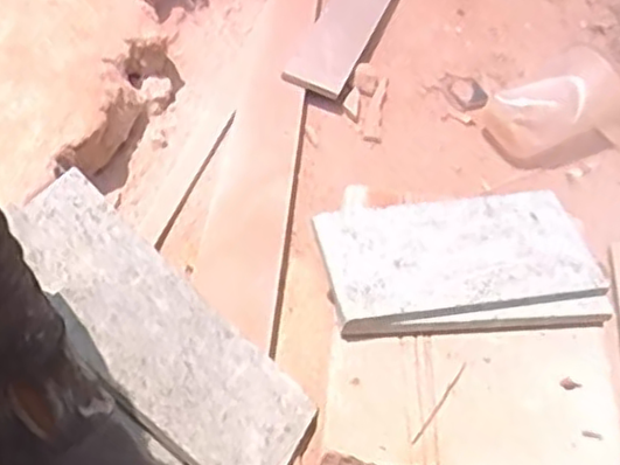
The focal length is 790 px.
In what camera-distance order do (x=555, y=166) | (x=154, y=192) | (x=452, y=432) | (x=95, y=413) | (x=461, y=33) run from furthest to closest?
(x=461, y=33), (x=555, y=166), (x=154, y=192), (x=452, y=432), (x=95, y=413)

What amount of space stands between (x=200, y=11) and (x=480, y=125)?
33.3cm

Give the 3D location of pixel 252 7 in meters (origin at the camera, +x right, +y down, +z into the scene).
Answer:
(-0.065, -0.256, 0.892)

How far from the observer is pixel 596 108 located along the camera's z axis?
819 millimetres

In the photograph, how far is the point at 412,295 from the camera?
559mm

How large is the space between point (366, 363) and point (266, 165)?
0.254 m

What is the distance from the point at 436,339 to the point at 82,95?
361 millimetres

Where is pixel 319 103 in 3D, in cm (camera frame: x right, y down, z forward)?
(0.9, -13.1, 79.9)

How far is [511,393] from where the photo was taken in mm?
546

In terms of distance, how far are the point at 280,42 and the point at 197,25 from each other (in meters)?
0.098

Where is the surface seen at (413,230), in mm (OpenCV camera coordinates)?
(78, -1, 599)

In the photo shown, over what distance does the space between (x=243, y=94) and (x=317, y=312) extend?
248 mm

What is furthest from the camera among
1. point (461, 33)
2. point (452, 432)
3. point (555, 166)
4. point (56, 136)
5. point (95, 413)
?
point (461, 33)

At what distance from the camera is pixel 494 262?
1.922 feet

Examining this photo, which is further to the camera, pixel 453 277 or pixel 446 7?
pixel 446 7

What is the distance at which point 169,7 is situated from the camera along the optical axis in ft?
2.827

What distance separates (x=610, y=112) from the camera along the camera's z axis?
81.5cm

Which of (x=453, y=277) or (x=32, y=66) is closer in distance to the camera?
(x=453, y=277)

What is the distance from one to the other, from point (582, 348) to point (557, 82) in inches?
12.52

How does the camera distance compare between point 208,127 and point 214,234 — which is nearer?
point 214,234

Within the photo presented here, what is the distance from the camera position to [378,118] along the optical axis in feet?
2.651

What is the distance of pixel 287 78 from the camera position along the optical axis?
0.797 meters

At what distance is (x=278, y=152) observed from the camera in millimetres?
749
